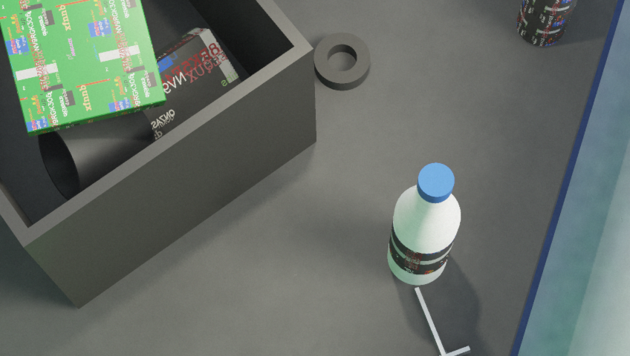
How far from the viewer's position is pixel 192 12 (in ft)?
4.146

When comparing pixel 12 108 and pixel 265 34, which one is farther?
pixel 12 108

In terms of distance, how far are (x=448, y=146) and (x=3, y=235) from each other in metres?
0.471

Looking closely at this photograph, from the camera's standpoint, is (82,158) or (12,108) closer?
(82,158)

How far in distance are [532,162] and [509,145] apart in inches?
1.18

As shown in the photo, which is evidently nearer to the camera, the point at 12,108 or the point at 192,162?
the point at 192,162

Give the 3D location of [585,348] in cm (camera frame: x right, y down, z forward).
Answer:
(28.2, 17.9, 119.7)

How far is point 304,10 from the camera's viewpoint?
1266 mm

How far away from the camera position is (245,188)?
118.7 centimetres

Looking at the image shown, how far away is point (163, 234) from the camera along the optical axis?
113.9 cm

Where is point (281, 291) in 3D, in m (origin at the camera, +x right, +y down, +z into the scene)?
(-0.033, 0.114, 1.158)

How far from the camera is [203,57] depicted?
1.152 m

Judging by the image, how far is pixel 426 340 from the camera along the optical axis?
3.736ft

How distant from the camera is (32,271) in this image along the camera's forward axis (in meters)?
1.169

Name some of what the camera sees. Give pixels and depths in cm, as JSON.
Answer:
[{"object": "bottle", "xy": [424, 227], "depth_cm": 100.8}]

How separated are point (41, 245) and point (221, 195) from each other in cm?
23.4

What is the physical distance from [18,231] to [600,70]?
141.0 centimetres

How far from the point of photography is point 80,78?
1020 mm
